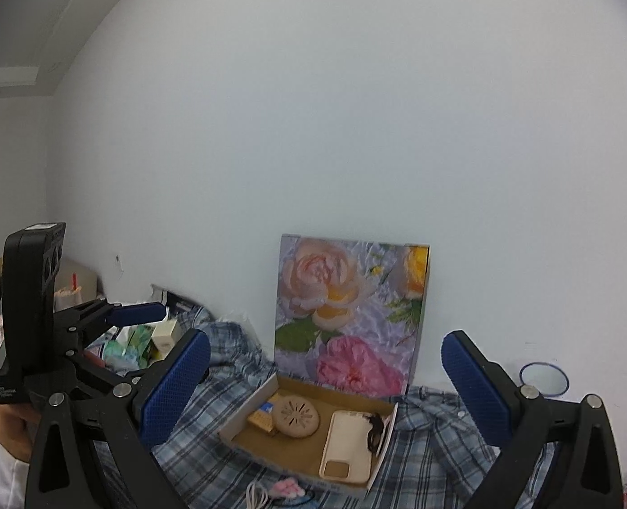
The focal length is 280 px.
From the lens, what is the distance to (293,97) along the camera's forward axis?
51.6 centimetres

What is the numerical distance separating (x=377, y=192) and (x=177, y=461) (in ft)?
1.89

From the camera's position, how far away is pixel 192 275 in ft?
2.41

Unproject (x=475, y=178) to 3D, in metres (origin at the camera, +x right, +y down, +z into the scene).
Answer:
(0.273, -0.129, 0.399)

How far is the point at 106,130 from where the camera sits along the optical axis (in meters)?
0.90

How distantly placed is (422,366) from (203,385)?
1.436 feet

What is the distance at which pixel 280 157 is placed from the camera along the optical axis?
55.2 cm

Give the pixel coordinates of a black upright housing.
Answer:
[25,311]

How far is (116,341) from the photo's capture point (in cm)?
47.3

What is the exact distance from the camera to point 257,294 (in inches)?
25.18

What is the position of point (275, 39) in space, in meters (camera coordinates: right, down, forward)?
(-0.098, -0.511, 0.508)

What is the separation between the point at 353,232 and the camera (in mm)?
510

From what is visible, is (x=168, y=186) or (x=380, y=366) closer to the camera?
(x=380, y=366)

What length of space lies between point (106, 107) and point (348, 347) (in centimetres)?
140.8

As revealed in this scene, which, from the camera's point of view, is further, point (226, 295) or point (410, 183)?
point (226, 295)

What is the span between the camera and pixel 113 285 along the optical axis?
40.68 inches

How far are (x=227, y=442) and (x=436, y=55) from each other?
74.7 cm
